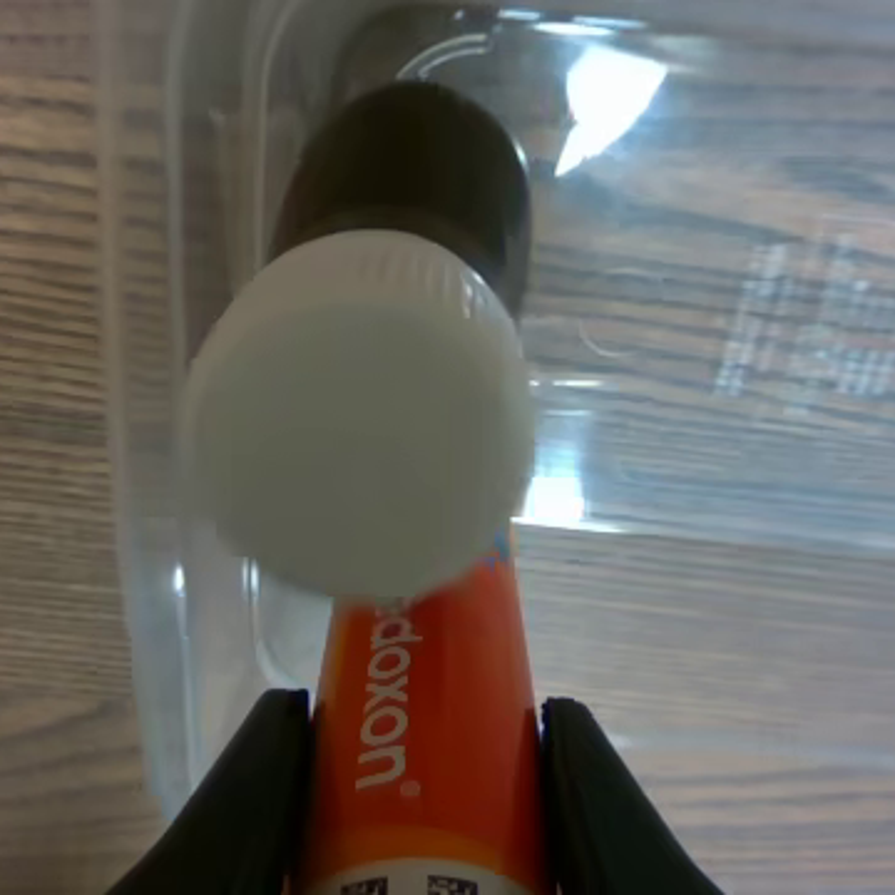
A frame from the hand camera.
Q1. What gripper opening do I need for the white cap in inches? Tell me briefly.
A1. About 1.1 in, judging by the image.

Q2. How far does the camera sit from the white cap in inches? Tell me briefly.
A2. About 2.5 in.

